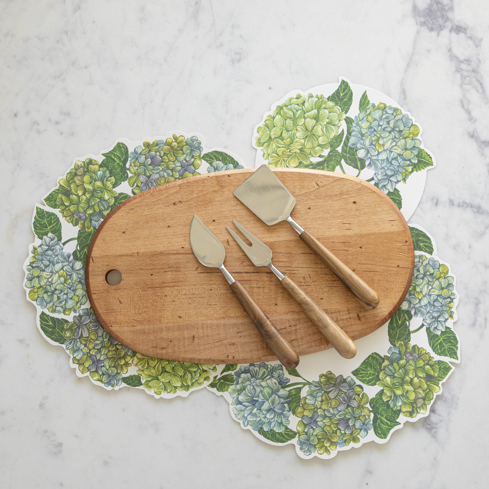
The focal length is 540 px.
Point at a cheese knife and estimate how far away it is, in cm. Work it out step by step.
Location: (257, 316)
Endpoints: (191, 219), (294, 367)
Apparent span = √((294 − 191)² + (367 − 219)²) = 180 px
True span ≈ 23.2 cm
Depth = focal length × true span / apparent span = 540 × 23.2 / 180 = 69.6 cm
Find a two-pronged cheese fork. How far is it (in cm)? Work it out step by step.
Location: (296, 293)
Endpoints: (232, 220), (354, 356)
Apparent span = √((354 − 232)² + (356 − 220)²) = 183 px
True span ≈ 23.0 cm
Depth = focal length × true span / apparent span = 540 × 23.0 / 183 = 67.9 cm
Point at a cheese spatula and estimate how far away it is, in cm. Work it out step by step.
Location: (280, 209)
Endpoints: (246, 178), (376, 305)
Apparent span = √((376 − 246)² + (305 − 178)²) = 182 px
True span ≈ 23.9 cm
Depth = focal length × true span / apparent span = 540 × 23.9 / 182 = 70.9 cm
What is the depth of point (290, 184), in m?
0.712
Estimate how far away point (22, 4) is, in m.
0.805
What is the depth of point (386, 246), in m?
0.702
